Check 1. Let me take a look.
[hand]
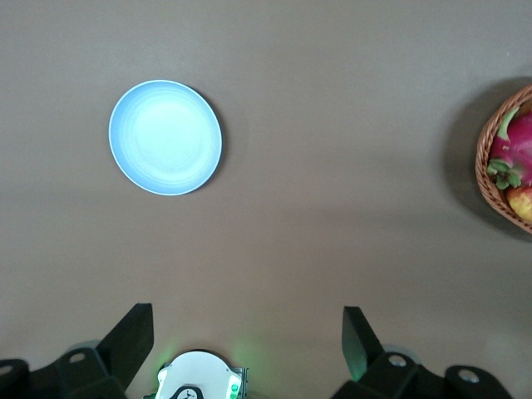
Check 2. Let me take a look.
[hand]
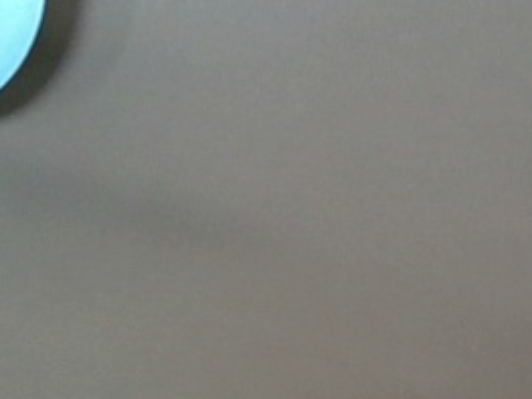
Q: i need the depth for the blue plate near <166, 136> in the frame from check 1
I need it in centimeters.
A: about 57.6 cm
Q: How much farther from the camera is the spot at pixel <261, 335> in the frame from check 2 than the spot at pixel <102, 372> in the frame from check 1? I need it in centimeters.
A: 44.0 cm
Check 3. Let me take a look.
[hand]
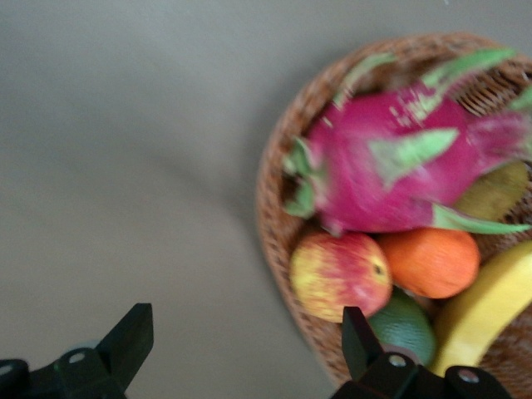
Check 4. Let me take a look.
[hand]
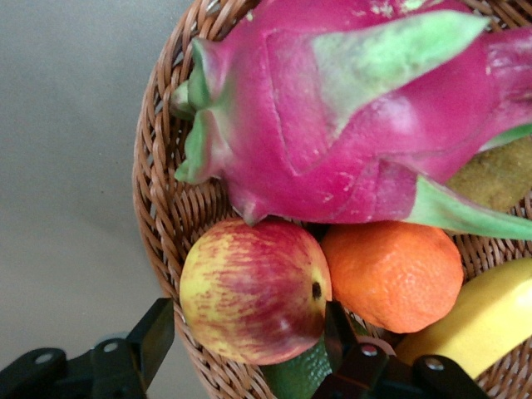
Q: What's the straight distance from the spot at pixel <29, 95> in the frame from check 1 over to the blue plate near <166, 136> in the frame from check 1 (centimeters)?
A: about 25.7 cm
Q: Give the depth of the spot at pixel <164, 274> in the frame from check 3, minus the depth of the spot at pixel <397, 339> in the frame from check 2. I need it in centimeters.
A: -17.6 cm
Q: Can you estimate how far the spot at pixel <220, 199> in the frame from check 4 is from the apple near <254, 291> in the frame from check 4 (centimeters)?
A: about 6.6 cm
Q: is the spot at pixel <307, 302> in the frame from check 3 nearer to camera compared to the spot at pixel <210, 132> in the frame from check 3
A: yes
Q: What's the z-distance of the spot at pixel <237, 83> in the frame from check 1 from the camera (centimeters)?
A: about 55.3 cm
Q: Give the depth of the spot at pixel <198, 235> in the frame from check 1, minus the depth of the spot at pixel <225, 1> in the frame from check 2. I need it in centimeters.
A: 13.8 cm
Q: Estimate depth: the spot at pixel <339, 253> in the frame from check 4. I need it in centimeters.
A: about 16.2 cm
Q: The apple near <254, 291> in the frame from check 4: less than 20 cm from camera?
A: yes
